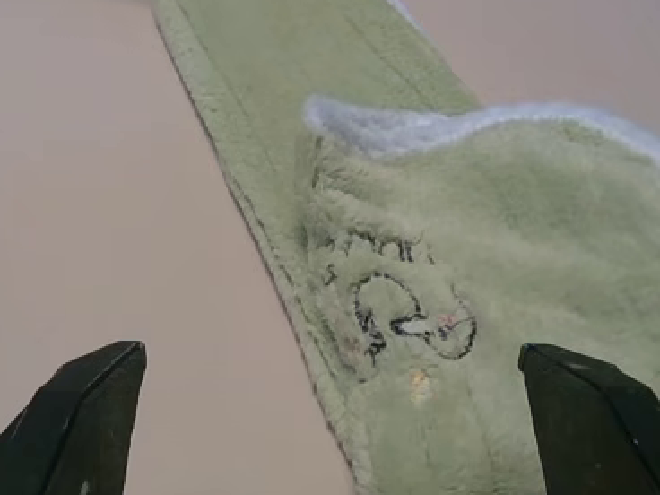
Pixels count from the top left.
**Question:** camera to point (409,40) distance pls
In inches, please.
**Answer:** 13.4 in.

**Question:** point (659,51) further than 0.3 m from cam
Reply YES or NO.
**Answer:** YES.

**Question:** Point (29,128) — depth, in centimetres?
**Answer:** 24.9 cm.

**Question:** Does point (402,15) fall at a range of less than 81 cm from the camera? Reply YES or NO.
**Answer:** YES.

